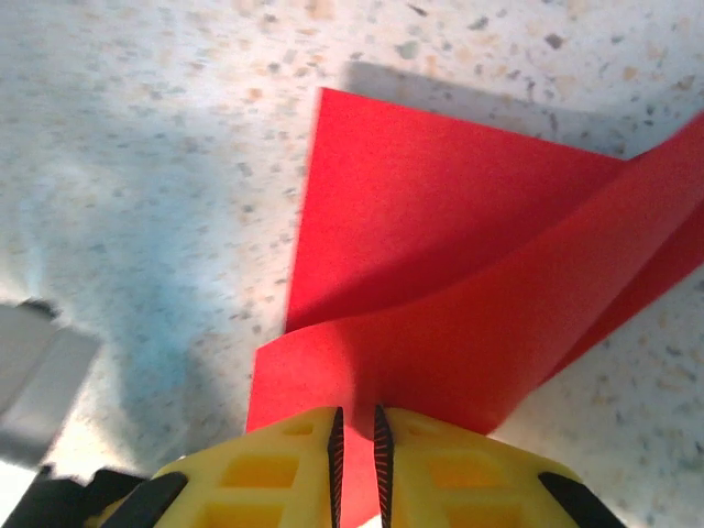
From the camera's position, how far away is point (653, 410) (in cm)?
7.7

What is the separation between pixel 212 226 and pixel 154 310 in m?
0.05

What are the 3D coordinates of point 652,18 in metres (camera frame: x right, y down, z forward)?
(0.046, -0.039, 0.066)

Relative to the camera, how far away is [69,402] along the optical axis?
0.09 meters

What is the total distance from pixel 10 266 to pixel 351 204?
0.707ft

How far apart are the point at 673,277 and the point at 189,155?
0.12 m

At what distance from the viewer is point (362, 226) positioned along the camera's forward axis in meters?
0.08

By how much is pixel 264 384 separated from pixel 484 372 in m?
0.06

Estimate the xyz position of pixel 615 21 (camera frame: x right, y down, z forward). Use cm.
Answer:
(4.2, -4.0, 6.8)

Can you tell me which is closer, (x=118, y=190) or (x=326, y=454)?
(x=326, y=454)

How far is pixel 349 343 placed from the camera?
0.09 meters

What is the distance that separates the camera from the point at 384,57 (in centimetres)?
8.9

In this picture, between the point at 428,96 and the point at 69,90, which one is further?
the point at 69,90

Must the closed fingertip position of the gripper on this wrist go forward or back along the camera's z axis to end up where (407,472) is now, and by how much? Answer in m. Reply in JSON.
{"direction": "back", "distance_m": 0.030}

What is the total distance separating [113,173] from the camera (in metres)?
0.15

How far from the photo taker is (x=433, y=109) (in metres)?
0.09

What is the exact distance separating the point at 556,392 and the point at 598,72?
0.06m

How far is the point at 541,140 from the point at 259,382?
3.41 inches

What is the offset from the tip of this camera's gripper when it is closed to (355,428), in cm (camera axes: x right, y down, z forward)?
(-0.1, 0.1, 0.1)

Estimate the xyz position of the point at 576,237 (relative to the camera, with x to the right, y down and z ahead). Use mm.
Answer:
(32, -5, 62)

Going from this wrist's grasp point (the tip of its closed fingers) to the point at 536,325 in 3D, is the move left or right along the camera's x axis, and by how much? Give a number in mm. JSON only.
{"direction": "right", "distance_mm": 28}

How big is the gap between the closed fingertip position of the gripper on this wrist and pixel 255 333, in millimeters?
49

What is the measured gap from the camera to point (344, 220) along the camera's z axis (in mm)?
85

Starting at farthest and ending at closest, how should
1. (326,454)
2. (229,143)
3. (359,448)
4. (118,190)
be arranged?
(118,190), (229,143), (359,448), (326,454)

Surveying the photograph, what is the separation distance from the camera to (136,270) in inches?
6.07

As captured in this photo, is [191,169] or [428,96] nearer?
[428,96]

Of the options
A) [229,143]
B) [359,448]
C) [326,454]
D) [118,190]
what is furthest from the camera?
[118,190]
